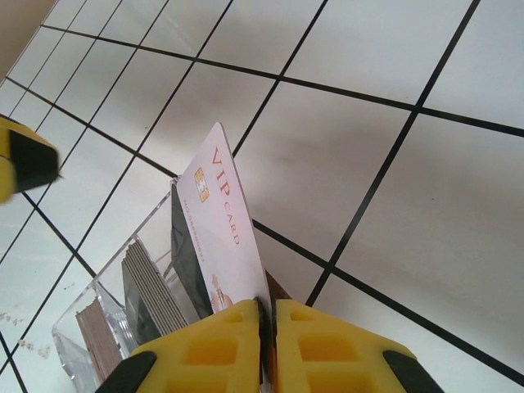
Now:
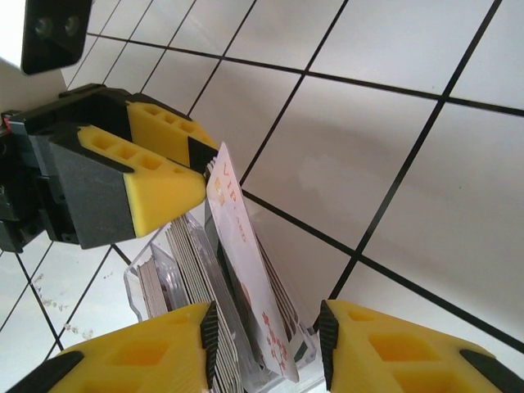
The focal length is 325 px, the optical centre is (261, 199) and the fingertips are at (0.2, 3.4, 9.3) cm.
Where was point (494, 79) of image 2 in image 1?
[464, 91]
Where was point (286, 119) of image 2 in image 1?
[261, 123]
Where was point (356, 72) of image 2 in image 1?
[332, 80]
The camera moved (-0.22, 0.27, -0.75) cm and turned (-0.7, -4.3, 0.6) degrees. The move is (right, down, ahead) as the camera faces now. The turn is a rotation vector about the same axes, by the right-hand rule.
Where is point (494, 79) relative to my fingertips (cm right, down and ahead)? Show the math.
In image 1: (464, 91)
Lens distortion: small
Without the rotation = (464, 91) rotated by (0.7, 4.3, -0.6) degrees = (499, 78)
Disparity in x = 499 - 494 = 5 px, too small to triangulate
Depth ≈ 16.8 cm
Right of the camera ≈ 12.2 cm
Down from the camera ≈ -6.3 cm
From the fingertips = (right, down, depth) - fingertips = (12.2, -6.3, 16.8) - (0.2, 3.4, 9.3) = (12.0, -9.7, 7.5) cm
If I closed now, would that point be between the fingertips? no
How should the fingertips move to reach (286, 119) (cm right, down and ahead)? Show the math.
In image 1: (261, 123)
Lens distortion: small
Without the rotation = (261, 123) rotated by (0.7, 4.3, -0.6) degrees = (285, 118)
Disparity in x = 285 - 286 = -1 px, too small to triangulate
Depth ≈ 23.5 cm
Right of the camera = (x - centre x) * depth / focal length = (286 - 261) * 23.5 / 325 = 1.8 cm
Down from the camera = (y - centre y) * depth / focal length = (119 - 199) * 23.5 / 325 = -5.8 cm
From the fingertips = (right, down, depth) - fingertips = (1.8, -5.8, 23.5) - (0.2, 3.4, 9.3) = (1.6, -9.2, 14.2) cm
If I closed now, would that point be between the fingertips? no
